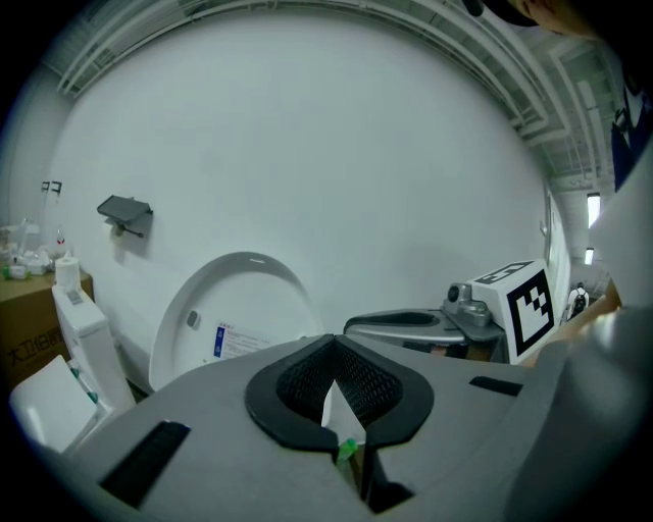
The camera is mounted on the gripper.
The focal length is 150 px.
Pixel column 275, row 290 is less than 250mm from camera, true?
nope
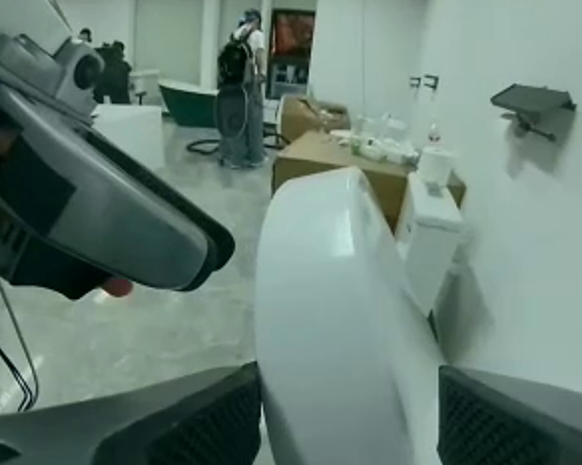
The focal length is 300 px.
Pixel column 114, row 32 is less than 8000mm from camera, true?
yep
